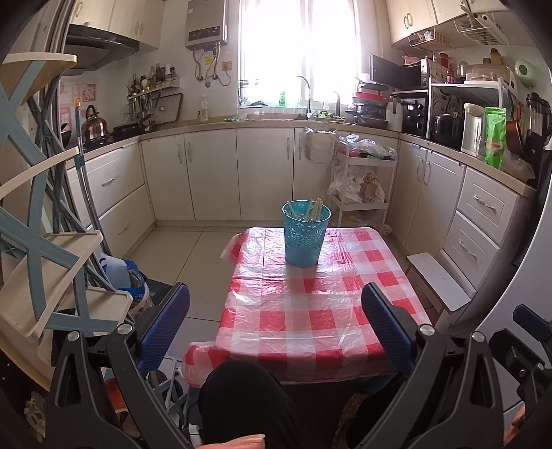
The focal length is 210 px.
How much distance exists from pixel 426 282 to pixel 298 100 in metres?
1.702

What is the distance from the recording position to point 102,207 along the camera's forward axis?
37.29 inches

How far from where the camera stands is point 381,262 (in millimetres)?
605

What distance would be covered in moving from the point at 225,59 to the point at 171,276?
5.870 ft

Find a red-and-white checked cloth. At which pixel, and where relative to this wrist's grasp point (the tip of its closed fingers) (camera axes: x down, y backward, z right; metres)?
[307, 311], offset (0.166, -0.331, 0.077)

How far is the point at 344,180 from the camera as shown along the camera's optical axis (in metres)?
1.137

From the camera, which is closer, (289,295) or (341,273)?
(289,295)

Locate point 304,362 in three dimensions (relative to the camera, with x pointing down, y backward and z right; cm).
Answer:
(26.8, -34.9, 5.9)

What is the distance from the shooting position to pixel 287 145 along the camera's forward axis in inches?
51.25

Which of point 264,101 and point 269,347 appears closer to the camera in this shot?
point 269,347

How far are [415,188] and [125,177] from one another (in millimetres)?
1886

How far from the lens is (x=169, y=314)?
0.088 meters

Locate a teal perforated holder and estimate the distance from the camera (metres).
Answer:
(306, 238), 0.545 metres

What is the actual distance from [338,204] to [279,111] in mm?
1026

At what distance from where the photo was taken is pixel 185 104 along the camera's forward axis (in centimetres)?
158.5

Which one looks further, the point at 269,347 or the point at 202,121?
the point at 202,121

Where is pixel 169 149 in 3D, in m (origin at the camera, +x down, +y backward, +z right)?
(-0.532, -1.305, -0.738)

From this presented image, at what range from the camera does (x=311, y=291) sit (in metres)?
0.522

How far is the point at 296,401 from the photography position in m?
0.555
